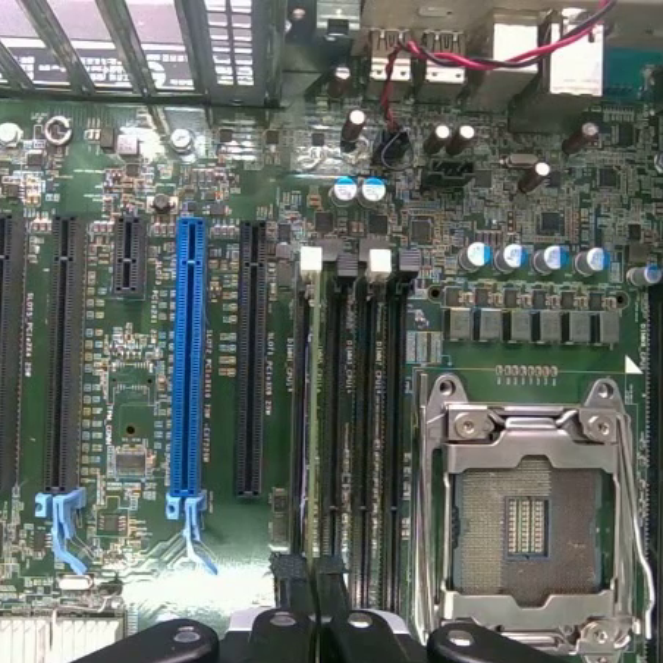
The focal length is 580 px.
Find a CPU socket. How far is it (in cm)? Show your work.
Pixel: (531, 514)
Edge pixels: (416, 521), (640, 528)
Span in the image = √((640 − 416)² + (528 − 521)²) = 224 px
True span ≈ 7.8 cm
Distance = focal length × true span / span in the image = 580 × 7.8 / 224 = 20.2 cm
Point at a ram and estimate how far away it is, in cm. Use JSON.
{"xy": [316, 424], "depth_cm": 18.7}
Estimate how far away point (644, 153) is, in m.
0.20
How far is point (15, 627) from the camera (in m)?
0.18
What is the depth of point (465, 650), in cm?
8.9
